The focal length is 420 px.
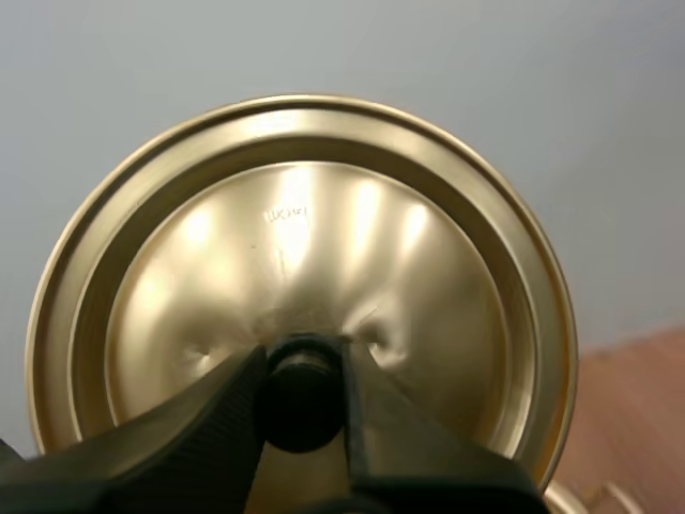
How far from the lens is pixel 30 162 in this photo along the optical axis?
0.31m

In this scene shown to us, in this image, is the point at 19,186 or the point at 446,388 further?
the point at 19,186

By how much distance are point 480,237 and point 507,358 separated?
0.05 m

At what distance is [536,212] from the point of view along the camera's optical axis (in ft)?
1.20

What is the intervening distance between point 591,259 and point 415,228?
0.31 meters

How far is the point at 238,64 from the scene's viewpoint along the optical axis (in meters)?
0.29

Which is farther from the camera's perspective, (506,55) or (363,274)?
(506,55)

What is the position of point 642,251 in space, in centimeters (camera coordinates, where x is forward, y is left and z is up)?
(39.1, -27.8, 0.5)

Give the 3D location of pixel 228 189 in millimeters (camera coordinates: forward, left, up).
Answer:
(154, 45, 25)

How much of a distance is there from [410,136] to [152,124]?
0.23 metres

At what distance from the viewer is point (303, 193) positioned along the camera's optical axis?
0.15 metres

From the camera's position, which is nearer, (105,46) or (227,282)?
(227,282)

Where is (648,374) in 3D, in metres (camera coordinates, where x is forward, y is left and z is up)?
(0.419, -0.303, -0.120)

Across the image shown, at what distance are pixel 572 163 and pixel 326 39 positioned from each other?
222 millimetres

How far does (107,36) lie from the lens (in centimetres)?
27.6

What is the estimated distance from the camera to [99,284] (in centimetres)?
14.5

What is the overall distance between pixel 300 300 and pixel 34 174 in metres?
0.29

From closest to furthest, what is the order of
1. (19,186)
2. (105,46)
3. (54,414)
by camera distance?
1. (54,414)
2. (105,46)
3. (19,186)

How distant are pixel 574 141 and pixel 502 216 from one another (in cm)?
24.1

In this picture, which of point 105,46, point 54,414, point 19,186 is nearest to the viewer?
point 54,414

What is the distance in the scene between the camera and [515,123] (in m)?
0.33

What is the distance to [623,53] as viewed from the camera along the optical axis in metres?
0.31

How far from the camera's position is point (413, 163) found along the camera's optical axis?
5.95 inches
